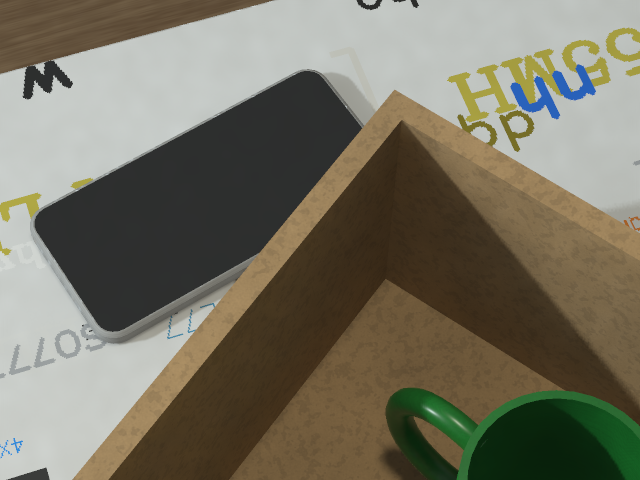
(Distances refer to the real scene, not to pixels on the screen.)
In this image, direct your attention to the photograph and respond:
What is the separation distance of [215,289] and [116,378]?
53mm

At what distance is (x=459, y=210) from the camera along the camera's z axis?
0.61 meters

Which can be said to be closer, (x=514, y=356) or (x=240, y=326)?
(x=240, y=326)

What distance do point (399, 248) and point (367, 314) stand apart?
35mm

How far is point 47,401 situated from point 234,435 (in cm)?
8.7

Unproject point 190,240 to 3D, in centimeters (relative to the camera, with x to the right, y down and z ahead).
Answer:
(-5.2, 0.0, 69.5)

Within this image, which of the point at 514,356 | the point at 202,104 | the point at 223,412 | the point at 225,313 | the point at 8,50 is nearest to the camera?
the point at 225,313

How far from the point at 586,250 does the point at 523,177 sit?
0.107ft

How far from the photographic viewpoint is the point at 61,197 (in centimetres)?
70.5

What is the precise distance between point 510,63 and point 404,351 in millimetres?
148

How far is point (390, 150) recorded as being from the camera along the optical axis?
0.60 m

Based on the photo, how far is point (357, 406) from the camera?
0.67 m

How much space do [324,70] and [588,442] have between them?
222 mm

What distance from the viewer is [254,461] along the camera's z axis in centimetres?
65.5

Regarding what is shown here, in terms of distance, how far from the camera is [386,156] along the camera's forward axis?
599mm

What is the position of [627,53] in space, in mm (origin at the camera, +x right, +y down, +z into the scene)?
(134, -81, 752)

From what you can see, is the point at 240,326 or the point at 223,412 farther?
the point at 223,412

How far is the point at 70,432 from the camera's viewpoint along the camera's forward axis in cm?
66.3

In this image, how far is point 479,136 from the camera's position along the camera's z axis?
2.395ft

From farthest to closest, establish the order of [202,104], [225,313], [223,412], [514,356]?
[202,104] > [514,356] > [223,412] > [225,313]

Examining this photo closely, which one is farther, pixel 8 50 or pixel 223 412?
pixel 8 50

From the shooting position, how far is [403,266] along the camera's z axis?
2.215 ft

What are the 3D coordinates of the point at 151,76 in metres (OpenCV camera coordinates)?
(-0.072, -0.070, 0.743)
